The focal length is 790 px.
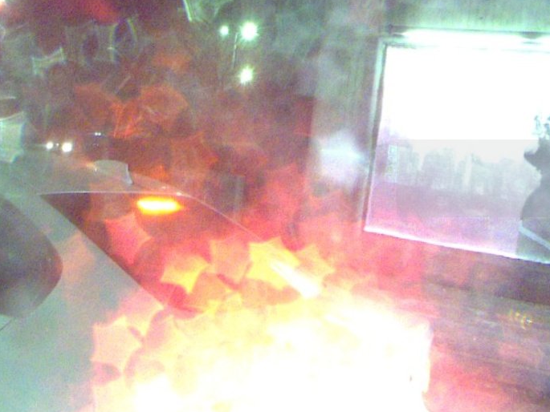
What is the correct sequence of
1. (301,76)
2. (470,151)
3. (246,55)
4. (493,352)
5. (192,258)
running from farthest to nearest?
(246,55) > (301,76) > (470,151) > (493,352) > (192,258)

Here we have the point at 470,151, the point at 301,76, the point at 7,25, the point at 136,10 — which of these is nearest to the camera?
the point at 470,151

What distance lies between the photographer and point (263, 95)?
17.7 meters

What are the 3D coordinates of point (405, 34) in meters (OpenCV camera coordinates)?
(1.65, -2.16, 10.60)

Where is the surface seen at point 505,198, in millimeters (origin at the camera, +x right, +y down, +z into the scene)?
(2839, -118, 10655)

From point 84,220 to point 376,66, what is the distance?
909cm

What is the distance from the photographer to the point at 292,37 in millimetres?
31270

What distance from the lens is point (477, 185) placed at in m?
10.8

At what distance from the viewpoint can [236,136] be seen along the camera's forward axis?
1617 cm

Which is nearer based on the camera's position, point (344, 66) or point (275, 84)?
point (344, 66)

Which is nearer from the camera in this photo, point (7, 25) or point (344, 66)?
point (344, 66)

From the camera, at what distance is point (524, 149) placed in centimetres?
1059

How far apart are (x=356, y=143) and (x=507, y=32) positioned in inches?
95.8

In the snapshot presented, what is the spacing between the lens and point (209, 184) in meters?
12.2

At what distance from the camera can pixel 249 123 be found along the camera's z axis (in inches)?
652

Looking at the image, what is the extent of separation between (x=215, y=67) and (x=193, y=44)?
4.87 ft

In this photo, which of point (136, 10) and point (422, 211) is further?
point (136, 10)

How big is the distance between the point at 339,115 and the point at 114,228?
29.4 ft

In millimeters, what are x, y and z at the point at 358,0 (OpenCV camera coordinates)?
(1134, -2791, 11343)

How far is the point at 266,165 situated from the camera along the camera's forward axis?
14753 mm

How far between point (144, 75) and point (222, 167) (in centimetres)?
5371

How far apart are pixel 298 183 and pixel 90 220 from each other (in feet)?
36.9

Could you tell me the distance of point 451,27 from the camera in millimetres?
10965
